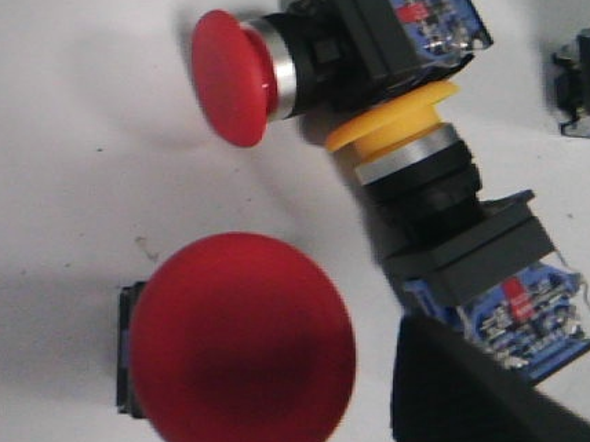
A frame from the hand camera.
The upright red button seen at <243, 372>: how wide?
(A) 11.7 centimeters
(B) 3.9 centimeters
(C) 6.7 centimeters
B
Looking at this photo, what's the depth of the upright red button seen at <243, 372>?
(A) 5.6 centimeters
(B) 11.0 centimeters
(C) 21.5 centimeters
B
